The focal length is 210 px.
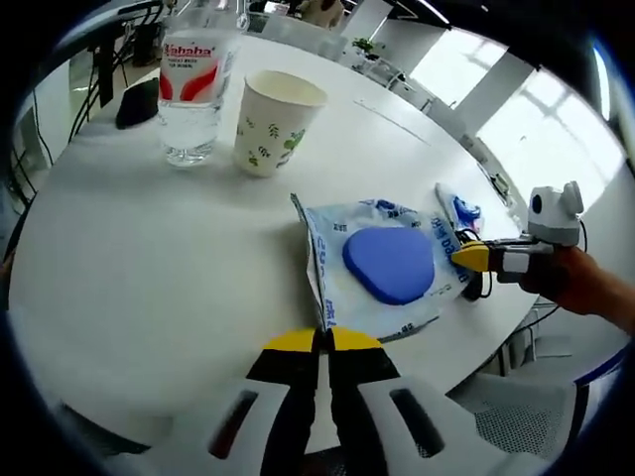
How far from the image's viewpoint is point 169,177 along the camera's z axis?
0.434 feet

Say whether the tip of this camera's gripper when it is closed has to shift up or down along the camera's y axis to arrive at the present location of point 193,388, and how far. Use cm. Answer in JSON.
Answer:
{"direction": "down", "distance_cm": 3.5}

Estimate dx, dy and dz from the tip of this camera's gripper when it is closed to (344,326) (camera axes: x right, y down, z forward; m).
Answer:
(0.016, 0.010, 0.007)

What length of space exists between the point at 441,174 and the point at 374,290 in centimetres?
41.5

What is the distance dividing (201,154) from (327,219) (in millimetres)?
124

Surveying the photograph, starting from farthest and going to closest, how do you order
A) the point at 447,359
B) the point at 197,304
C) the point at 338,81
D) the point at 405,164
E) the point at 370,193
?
1. the point at 338,81
2. the point at 405,164
3. the point at 370,193
4. the point at 447,359
5. the point at 197,304

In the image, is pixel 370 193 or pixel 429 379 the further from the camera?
pixel 370 193

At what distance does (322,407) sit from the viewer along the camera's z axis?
10.2cm

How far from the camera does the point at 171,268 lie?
0.346 feet

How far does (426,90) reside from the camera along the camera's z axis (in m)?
2.669

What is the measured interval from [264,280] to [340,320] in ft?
0.189

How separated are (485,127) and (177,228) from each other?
3.362 m

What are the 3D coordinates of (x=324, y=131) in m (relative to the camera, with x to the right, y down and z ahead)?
(0.001, -0.149, 0.272)

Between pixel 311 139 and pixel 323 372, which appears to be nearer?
pixel 323 372

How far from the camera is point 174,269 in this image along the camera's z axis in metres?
0.106

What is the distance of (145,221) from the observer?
0.354ft

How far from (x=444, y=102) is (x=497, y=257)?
12.502ft

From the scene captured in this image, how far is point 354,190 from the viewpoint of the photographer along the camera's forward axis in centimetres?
22.6

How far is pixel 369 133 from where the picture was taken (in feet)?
1.133

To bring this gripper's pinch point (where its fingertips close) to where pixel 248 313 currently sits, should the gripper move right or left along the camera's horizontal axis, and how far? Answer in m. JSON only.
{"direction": "left", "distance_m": 0.044}

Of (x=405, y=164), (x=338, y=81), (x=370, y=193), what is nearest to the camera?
(x=370, y=193)

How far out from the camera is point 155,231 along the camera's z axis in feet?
0.359

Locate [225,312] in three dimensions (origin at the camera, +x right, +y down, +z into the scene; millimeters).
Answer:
(-59, 46, 110)

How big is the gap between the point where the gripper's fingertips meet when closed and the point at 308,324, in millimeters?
12

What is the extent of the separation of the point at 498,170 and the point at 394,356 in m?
2.916

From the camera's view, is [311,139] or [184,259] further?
[311,139]

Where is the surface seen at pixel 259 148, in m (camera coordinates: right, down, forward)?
(-0.049, -0.066, 0.143)
